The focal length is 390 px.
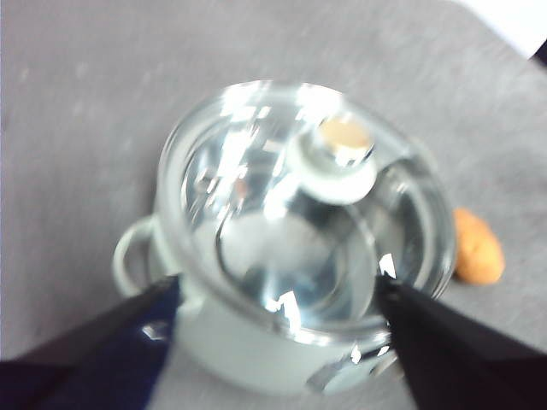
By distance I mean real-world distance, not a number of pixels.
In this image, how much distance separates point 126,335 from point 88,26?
0.617 metres

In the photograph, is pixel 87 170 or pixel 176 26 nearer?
pixel 87 170

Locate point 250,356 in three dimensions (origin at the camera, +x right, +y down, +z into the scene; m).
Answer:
(-0.020, 0.104, 0.267)

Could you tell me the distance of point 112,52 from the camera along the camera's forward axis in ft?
1.816

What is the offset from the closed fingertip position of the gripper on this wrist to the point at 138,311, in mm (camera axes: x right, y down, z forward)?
(-36, 0, -33)

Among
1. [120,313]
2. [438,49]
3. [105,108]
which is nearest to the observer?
[120,313]

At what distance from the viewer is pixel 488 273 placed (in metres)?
0.432

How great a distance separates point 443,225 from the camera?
1.078ft

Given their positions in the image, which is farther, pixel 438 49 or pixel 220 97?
pixel 438 49

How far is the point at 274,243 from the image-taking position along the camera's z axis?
1.372ft

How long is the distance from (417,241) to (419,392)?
247 mm

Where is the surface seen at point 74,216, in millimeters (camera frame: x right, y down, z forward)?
(-206, 11, 392)

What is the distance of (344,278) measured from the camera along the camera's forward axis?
0.400 metres

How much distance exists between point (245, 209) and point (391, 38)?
1.842 feet

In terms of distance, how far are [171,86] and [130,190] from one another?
18.7 centimetres

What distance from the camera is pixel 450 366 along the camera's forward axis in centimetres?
8.8

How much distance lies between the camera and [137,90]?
0.519 m

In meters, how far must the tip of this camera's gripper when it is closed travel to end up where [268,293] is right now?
0.260

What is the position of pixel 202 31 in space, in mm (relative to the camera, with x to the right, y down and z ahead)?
(-125, -284, 634)

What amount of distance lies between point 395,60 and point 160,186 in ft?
2.011

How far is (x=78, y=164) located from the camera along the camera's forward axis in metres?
0.430

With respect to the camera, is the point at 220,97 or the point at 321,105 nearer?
the point at 220,97

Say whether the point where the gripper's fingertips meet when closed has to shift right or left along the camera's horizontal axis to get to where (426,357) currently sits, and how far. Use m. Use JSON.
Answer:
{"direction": "right", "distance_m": 0.037}

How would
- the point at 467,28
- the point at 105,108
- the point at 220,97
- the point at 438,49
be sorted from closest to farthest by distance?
the point at 220,97 → the point at 105,108 → the point at 438,49 → the point at 467,28

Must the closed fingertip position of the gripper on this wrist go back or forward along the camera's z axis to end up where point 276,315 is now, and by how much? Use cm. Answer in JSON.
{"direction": "forward", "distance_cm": 10.6}

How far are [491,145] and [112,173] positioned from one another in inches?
23.06

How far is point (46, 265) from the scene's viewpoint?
35.7cm
